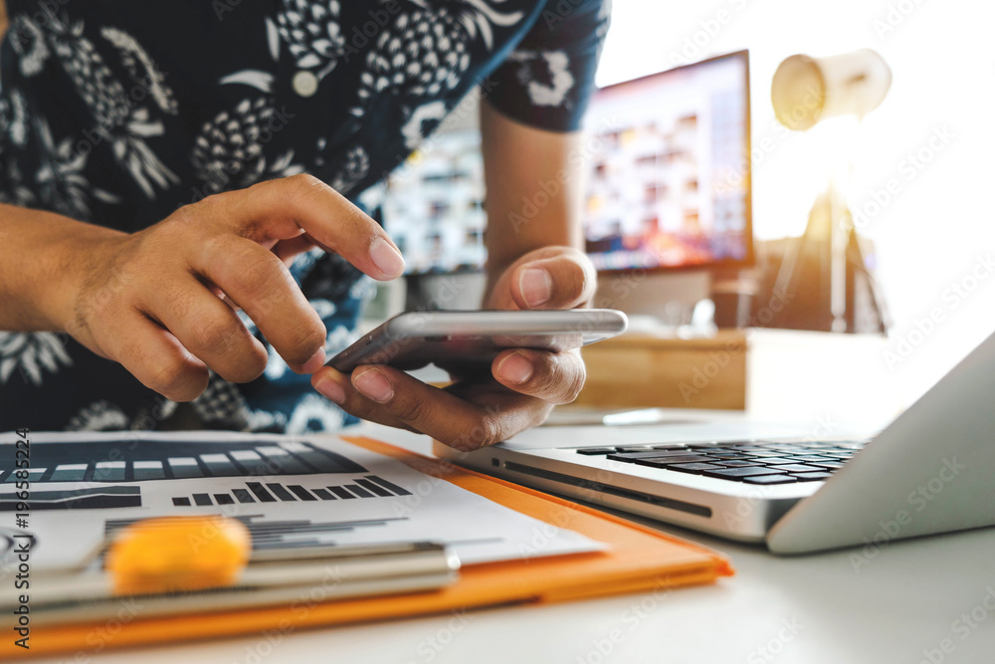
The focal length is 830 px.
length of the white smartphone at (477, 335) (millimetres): 131
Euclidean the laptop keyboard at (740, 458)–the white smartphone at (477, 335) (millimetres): 145
